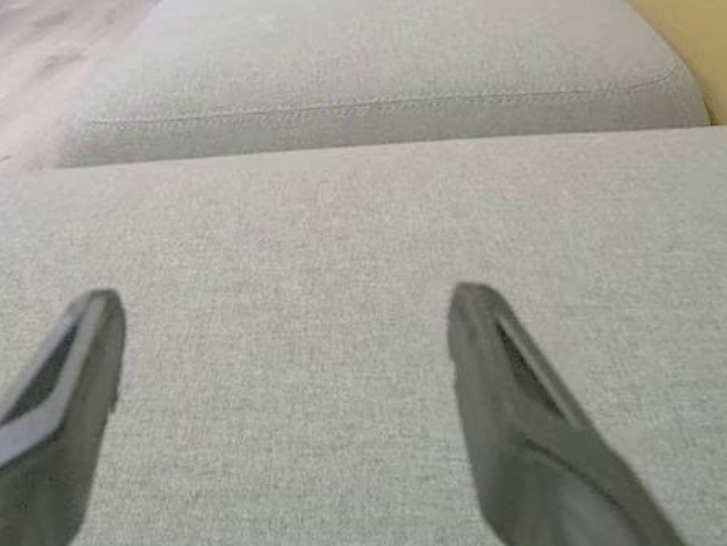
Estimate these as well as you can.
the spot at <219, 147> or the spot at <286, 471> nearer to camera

the spot at <286, 471>

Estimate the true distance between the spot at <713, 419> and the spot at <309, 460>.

4.8 inches

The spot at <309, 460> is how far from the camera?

9.6 inches

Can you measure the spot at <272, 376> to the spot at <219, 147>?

16.9 inches

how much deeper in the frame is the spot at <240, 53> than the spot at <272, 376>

17.5 inches

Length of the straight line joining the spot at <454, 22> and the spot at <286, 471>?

22.7 inches

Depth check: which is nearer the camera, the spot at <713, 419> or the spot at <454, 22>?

the spot at <713, 419>

